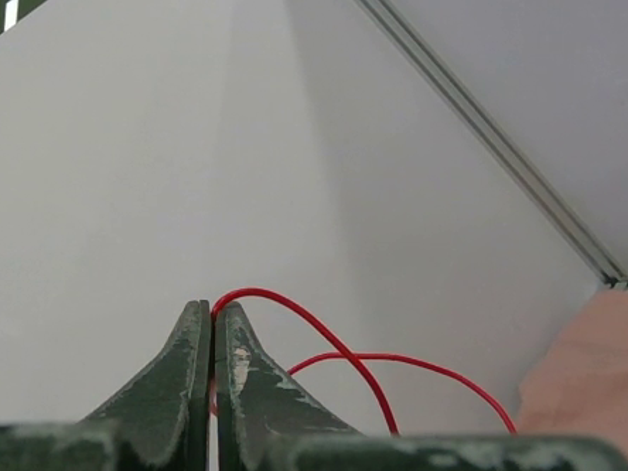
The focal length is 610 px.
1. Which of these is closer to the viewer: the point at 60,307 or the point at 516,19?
The point at 60,307.
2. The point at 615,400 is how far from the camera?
~87.3 cm.
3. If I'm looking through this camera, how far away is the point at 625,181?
~101.6 cm.
